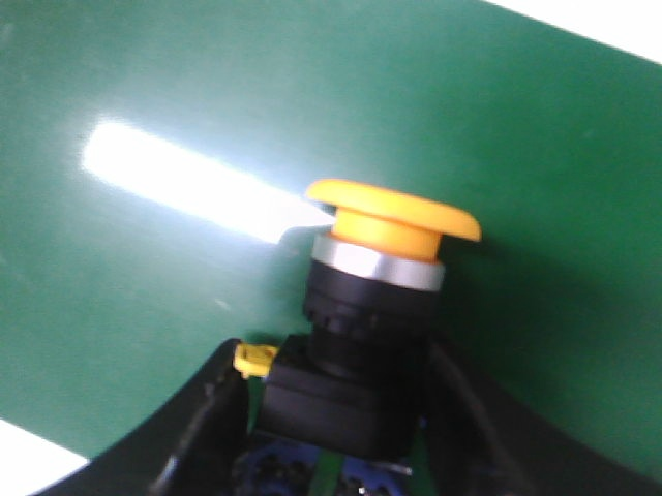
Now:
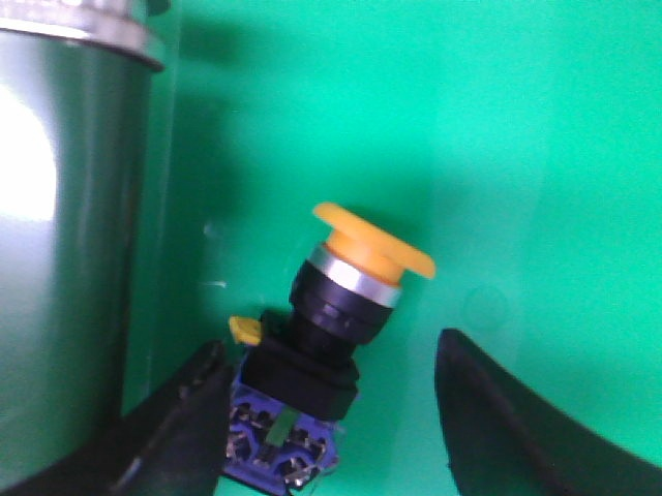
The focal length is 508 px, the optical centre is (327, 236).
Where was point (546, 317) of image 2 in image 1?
out of view
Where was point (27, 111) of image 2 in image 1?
out of view
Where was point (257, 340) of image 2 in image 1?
moved
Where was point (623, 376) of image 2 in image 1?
out of view
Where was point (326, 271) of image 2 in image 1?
moved
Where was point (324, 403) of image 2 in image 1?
moved
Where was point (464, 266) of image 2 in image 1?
out of view
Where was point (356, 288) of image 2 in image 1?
moved
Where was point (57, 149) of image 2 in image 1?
out of view
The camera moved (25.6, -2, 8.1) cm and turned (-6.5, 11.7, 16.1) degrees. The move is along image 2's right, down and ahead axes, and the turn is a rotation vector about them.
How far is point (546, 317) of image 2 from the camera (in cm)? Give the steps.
In image 1: out of view, so can't triangulate
Estimated depth ≈ 17.6 cm
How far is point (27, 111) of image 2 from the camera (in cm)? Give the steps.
In image 1: out of view, so can't triangulate
Estimated depth ≈ 8.7 cm
